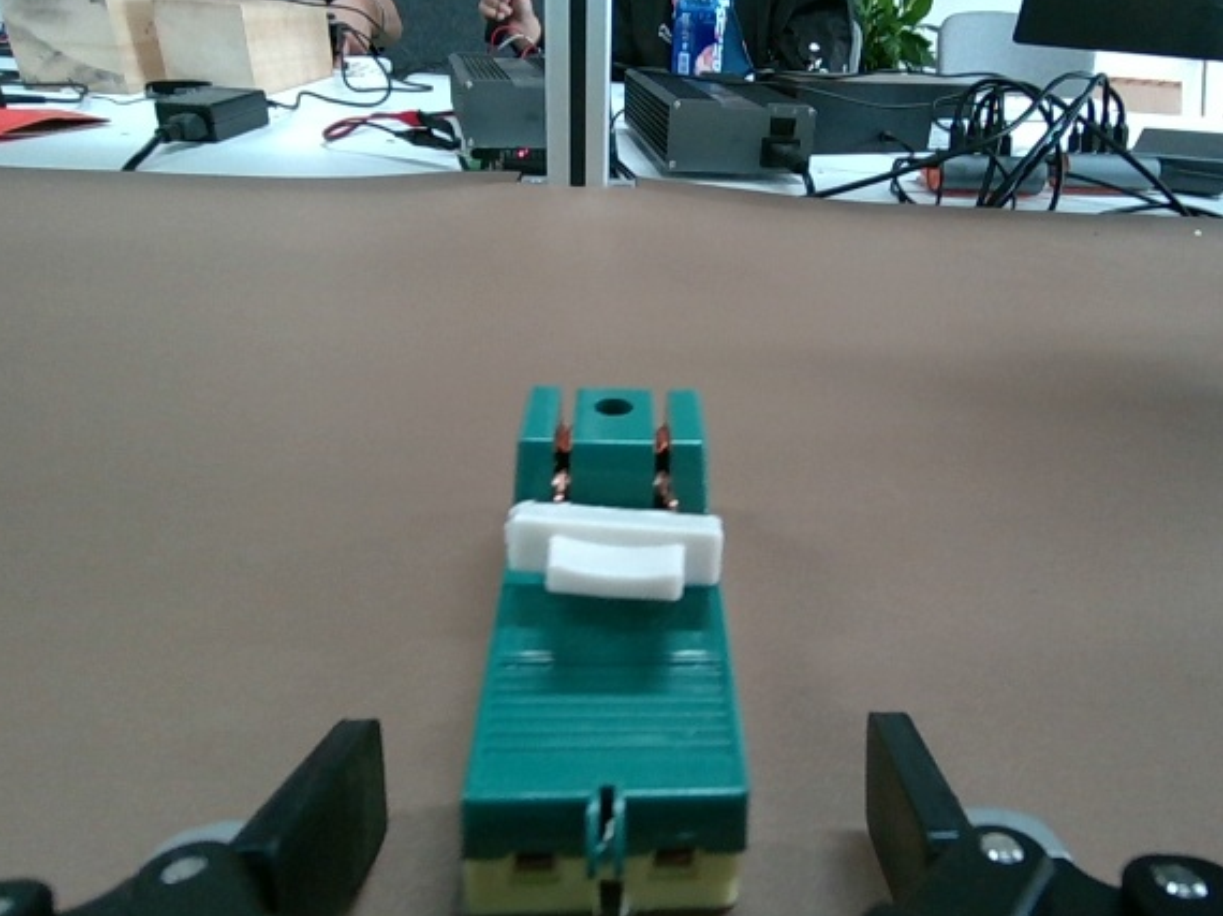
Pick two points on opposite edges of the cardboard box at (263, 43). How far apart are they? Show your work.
Real span ≈ 19.7 cm
Opposite edges: (161, 43), (329, 43)
Apparent span = 329 − 161 = 168 px
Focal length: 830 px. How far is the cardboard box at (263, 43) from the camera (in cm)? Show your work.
Distance = focal length × real span ÷ apparent span = 830 × 19.7 ÷ 168 = 97.3 cm
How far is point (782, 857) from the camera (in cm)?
14.2
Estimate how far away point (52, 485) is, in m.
0.23
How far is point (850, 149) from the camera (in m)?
0.80
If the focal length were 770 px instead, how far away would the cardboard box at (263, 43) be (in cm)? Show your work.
Distance = focal length × real span ÷ apparent span = 770 × 19.7 ÷ 168 = 90.3 cm
